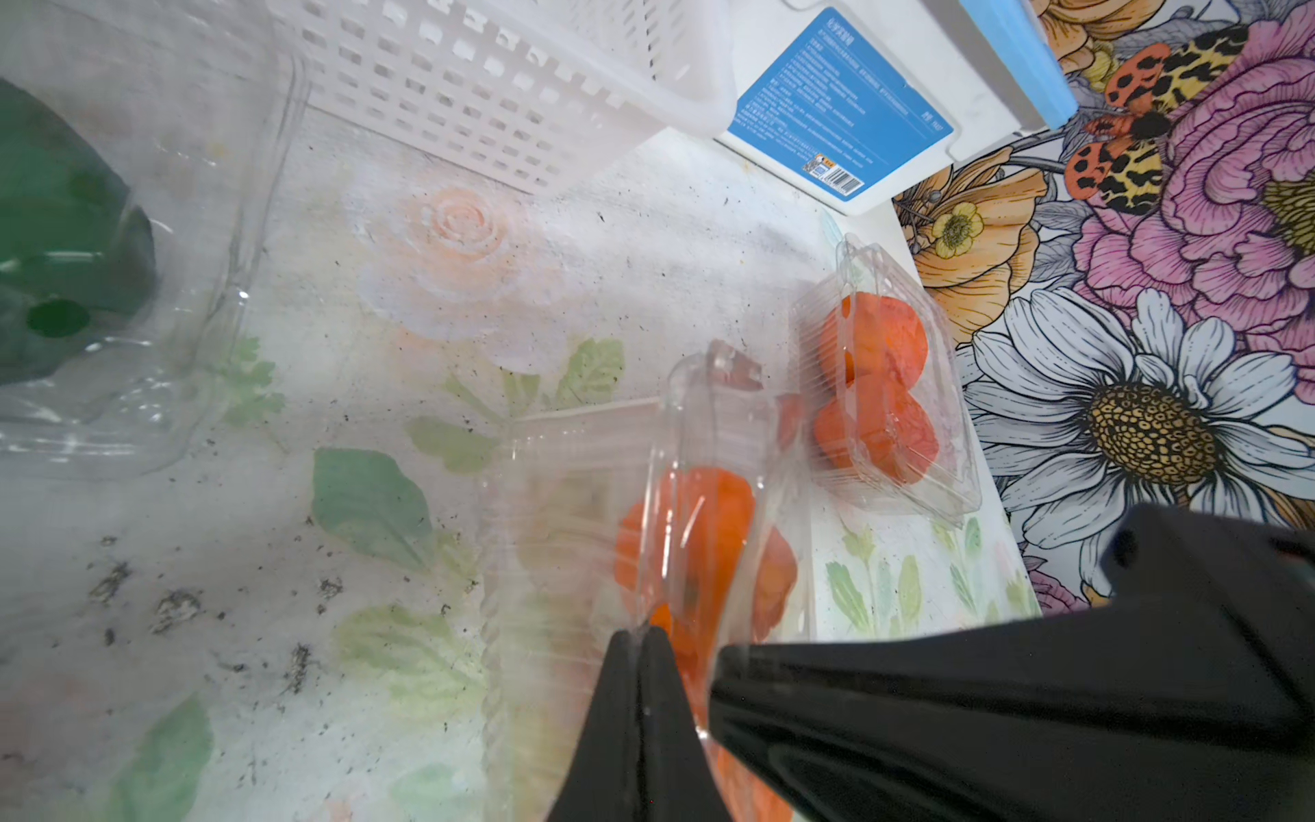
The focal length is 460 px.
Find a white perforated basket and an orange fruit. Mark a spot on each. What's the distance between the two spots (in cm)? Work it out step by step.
White perforated basket: at (527, 90), depth ≈ 16.9 cm
Orange fruit: at (887, 349), depth ≈ 30.7 cm
Offset in the image plane ≈ 21.8 cm
Depth offset = 30.7 − 16.9 = 13.8 cm
Straight-line distance = √(offset in the image plane² + depth offset²) = √(21.8² + 13.8²) = 25.8 cm
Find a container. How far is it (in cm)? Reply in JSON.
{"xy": [153, 95], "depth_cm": 16.1}
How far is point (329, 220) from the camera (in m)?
0.183
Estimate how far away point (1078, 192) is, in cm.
50.7
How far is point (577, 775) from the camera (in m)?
0.062
